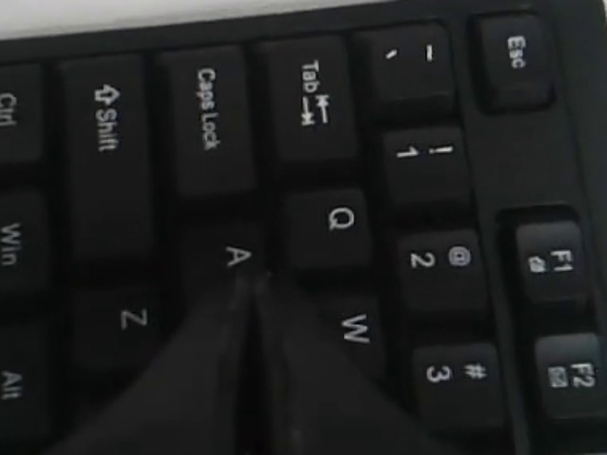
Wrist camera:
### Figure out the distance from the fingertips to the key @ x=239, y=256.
24 millimetres.

